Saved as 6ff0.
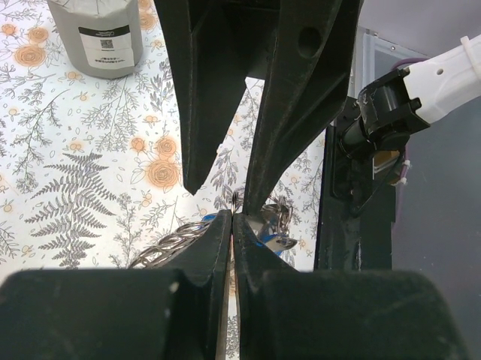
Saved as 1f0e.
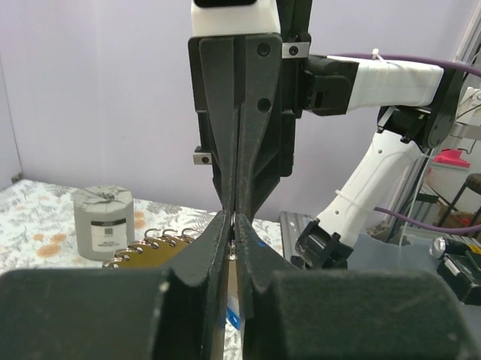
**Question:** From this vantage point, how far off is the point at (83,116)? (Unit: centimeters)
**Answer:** approximately 75.0 cm

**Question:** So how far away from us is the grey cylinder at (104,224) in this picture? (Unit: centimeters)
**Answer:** approximately 53.1 cm

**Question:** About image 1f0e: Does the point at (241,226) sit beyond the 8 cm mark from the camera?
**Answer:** yes

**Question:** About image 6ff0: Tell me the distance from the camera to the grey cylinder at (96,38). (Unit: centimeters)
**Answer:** approximately 36.9 cm

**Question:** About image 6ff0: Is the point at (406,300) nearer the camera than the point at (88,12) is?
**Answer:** yes

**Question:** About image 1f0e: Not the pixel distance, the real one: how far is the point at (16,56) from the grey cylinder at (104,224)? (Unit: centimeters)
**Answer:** approximately 50.8 cm

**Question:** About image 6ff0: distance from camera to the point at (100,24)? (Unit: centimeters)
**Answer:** approximately 35.3 cm

